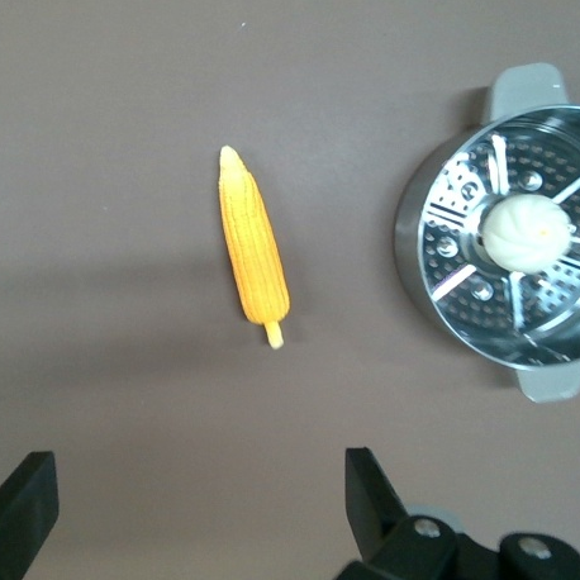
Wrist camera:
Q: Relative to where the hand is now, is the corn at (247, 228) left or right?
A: right
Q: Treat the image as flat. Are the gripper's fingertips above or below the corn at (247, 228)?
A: below
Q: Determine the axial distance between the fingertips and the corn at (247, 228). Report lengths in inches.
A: 12.8
